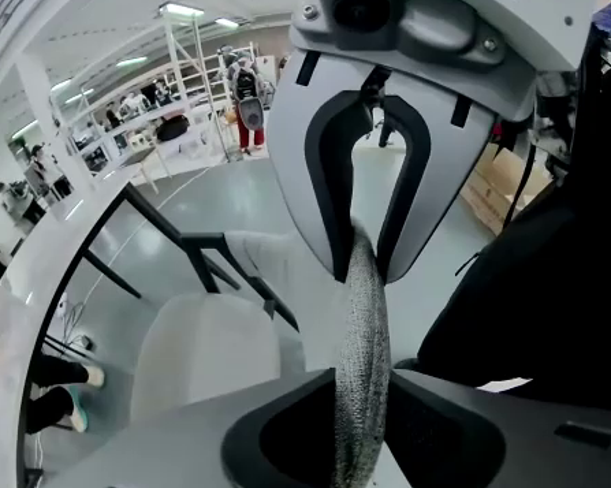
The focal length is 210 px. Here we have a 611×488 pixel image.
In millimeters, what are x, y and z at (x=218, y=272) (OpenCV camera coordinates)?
(-404, 125, 944)

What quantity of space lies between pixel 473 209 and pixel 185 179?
2864 millimetres

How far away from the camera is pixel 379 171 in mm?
2013

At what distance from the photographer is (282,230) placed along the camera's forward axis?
4.735ft

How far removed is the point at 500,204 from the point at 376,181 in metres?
1.110

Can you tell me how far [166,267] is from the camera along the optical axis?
1.360 meters

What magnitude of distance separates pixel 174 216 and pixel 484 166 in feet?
9.078

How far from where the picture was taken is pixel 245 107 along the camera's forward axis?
2721 millimetres

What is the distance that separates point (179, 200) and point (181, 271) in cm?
96.0

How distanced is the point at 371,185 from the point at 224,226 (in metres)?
1.284

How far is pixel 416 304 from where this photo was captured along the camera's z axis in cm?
91.9

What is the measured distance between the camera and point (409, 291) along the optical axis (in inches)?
38.27

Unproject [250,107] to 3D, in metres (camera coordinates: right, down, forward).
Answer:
(-0.835, -1.919, 2.734)

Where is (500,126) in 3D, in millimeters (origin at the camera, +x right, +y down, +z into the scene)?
(1658, -1148, 1216)

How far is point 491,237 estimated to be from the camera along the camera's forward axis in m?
1.109

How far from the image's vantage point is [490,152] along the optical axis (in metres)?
1.286

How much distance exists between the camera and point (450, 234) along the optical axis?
3.961ft
